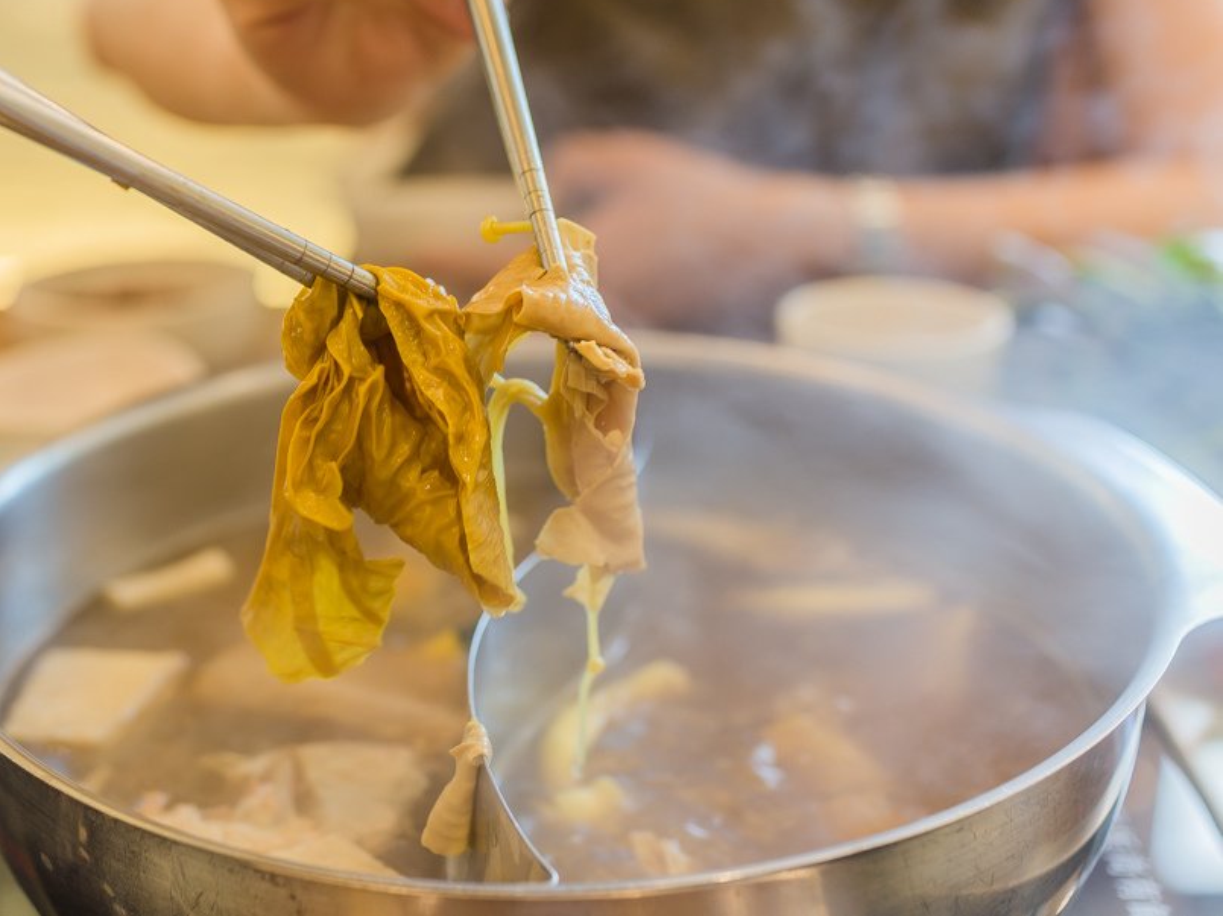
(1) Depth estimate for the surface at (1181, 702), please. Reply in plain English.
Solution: The surface at (1181, 702) sits about 56.3cm away.
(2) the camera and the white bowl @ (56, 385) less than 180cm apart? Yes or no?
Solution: Yes.
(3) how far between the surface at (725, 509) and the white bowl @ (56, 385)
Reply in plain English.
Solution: Roughly 25.8cm in a straight line.
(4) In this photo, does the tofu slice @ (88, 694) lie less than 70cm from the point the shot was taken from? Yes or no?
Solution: Yes.
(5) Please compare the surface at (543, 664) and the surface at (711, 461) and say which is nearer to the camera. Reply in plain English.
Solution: That's the surface at (543, 664).
